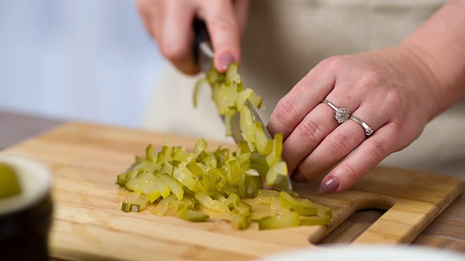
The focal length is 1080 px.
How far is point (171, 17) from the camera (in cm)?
90.0
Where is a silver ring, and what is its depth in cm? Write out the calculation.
Position in the image: (338, 112)
Edge pixels: (324, 99), (346, 119)
Span in pixels = sqrt((346 - 324)**2 + (119 - 99)**2) = 30 px
Physical span ~ 2.1 cm
Distance from the camera = focal length * physical span / span in pixels = 1080 * 2.1 / 30 = 75.6 cm
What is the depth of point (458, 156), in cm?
92.5
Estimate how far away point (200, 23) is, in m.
0.912
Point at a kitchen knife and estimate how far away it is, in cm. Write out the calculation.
Position in the image: (205, 66)
Edge pixels: (193, 25), (285, 189)
Span in pixels = sqrt((285 - 193)**2 + (189 - 25)**2) = 188 px
Physical span ~ 15.5 cm
Distance from the camera = focal length * physical span / span in pixels = 1080 * 15.5 / 188 = 89.0 cm
